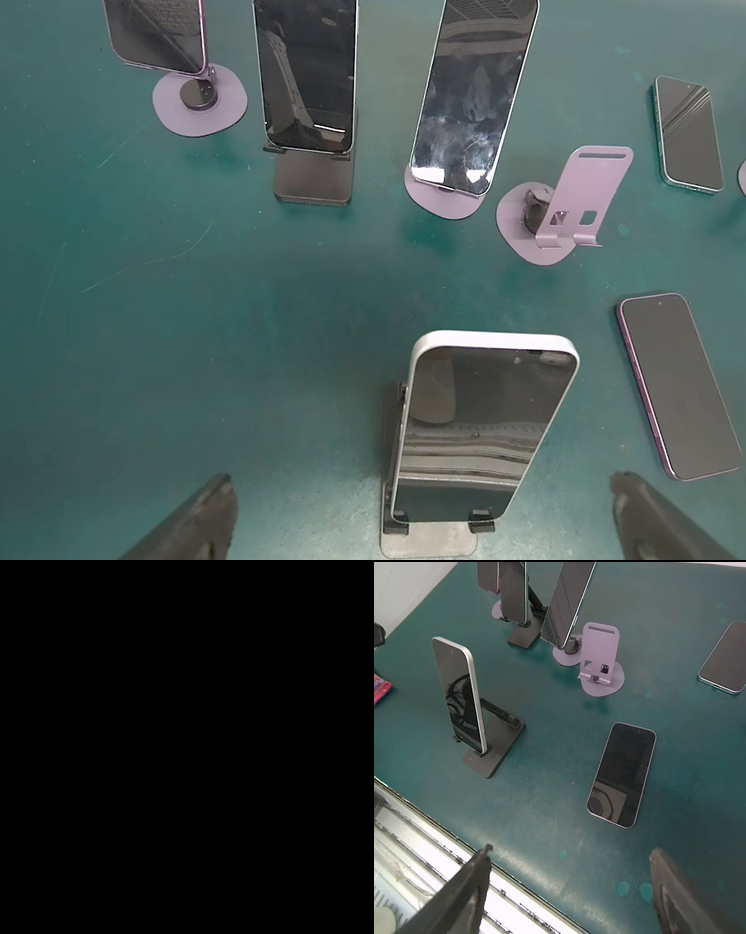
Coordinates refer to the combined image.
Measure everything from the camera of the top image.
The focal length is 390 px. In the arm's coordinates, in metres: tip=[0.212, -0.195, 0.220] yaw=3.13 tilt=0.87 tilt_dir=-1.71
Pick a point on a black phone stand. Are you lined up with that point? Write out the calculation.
Black phone stand: pixel (429, 538)
Spot straight below the gripper: (375, 469)
Error right in the picture: about 0.041 m
Error up in the picture: about -0.044 m
Picture right, in the arm's axes = (cos(yaw), sin(yaw)) = (cos(3.13), sin(3.13)) = (-1.000, 0.012)
Picture up, in the arm's axes = (-sin(yaw), cos(yaw)) = (-0.012, -1.000)
Move = error right * picture right + error up * picture up = 0.041 * (-1.000, 0.012) + (-0.044) * (-0.012, -1.000) = (-0.040, 0.044) m
Target = tip + move = (0.212, -0.195) + (-0.040, 0.044) = (0.172, -0.151) m
Distance to move = sqrt((-0.040)^2 + 0.044^2) = 0.059 m
Lined up (within 0.02 m)? 0.059 >= 0.02, so no
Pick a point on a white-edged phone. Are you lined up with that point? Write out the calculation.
White-edged phone: pixel (479, 425)
Spot straight below the gripper: (375, 469)
Error right in the picture: about 0.042 m
Error up in the picture: about 0.021 m
Picture right, in the arm's axes = (cos(yaw), sin(yaw)) = (cos(3.13), sin(3.13)) = (-1.000, 0.012)
Picture up, in the arm's axes = (-sin(yaw), cos(yaw)) = (-0.012, -1.000)
Move = error right * picture right + error up * picture up = 0.042 * (-1.000, 0.012) + 0.021 * (-0.012, -1.000) = (-0.042, -0.020) m
Target = tip + move = (0.212, -0.195) + (-0.042, -0.020) = (0.170, -0.215) m
Distance to move = sqrt((-0.042)^2 + (-0.020)^2) = 0.047 m
Lined up (within 0.02 m)? 0.047 >= 0.02, so no
